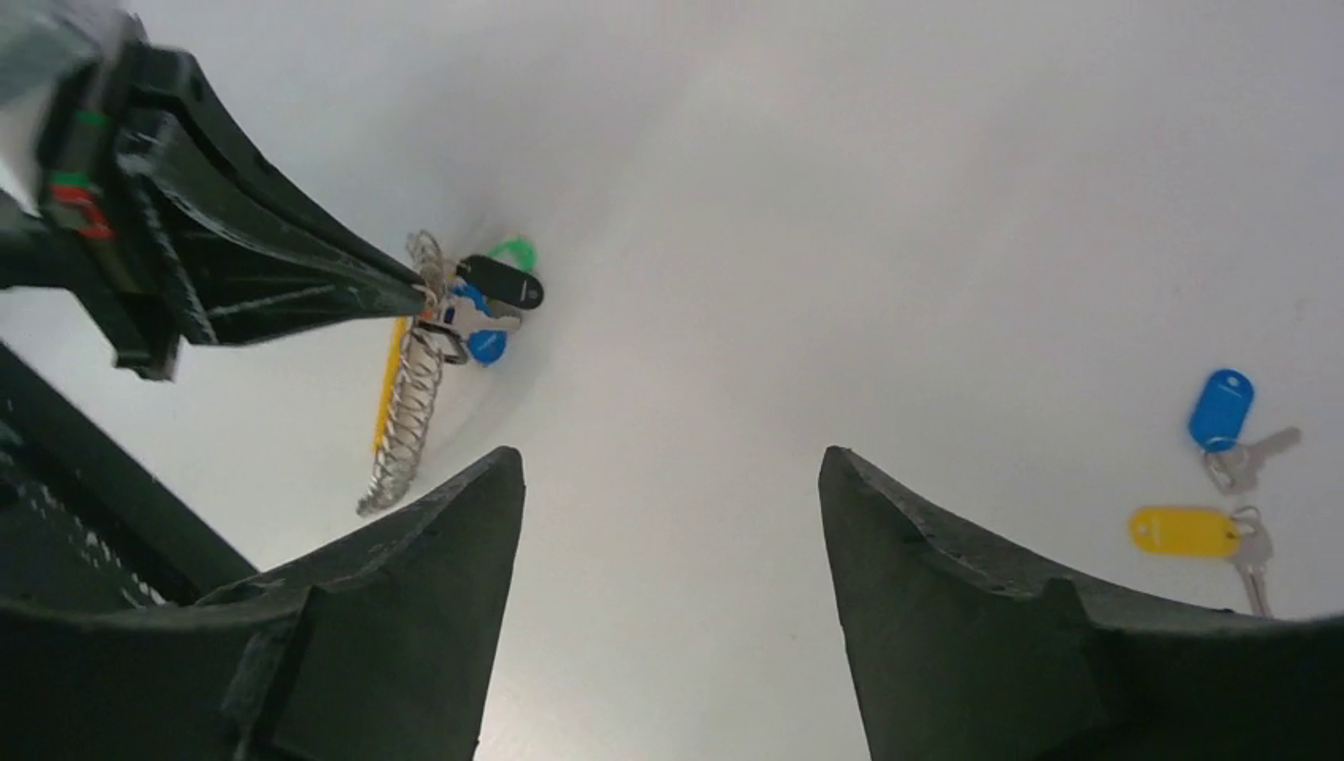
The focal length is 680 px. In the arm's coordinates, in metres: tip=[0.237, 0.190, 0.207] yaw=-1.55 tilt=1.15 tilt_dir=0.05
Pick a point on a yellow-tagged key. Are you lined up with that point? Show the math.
Yellow-tagged key: at (1173, 530)
Going straight down, the gripper lands at: (703, 516)
Offset right in the image ≈ 0.233 m
Offset up in the image ≈ -0.010 m
Image right, in the arm's axes = (cos(yaw), sin(yaw)) = (cos(-1.55), sin(-1.55)) = (0.021, -1.000)
Image up, in the arm's axes = (-sin(yaw), cos(yaw)) = (1.000, 0.021)
Move = offset right * image right + offset up * image up = 0.233 * (0.021, -1.000) + (-0.010) * (1.000, 0.021) = (-0.005, -0.233) m
New position = tip + move = (0.237, 0.190) + (-0.005, -0.233) = (0.232, -0.043) m
Distance to move = sqrt((-0.005)^2 + (-0.233)^2) = 0.233 m
Lined up (within 0.02 m)? 0.233 >= 0.02, so no
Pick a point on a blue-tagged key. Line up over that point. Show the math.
Blue-tagged key: at (1219, 413)
Going straight down, the gripper lands at: (703, 516)
Offset right in the image ≈ 0.268 m
Offset up in the image ≈ 0.049 m
Image right, in the arm's axes = (cos(yaw), sin(yaw)) = (cos(-1.55), sin(-1.55)) = (0.021, -1.000)
Image up, in the arm's axes = (-sin(yaw), cos(yaw)) = (1.000, 0.021)
Move = offset right * image right + offset up * image up = 0.268 * (0.021, -1.000) + 0.049 * (1.000, 0.021) = (0.055, -0.267) m
New position = tip + move = (0.237, 0.190) + (0.055, -0.267) = (0.292, -0.077) m
Distance to move = sqrt(0.055^2 + (-0.267)^2) = 0.273 m
Already lined up (within 0.02 m)? 0.273 >= 0.02, so no
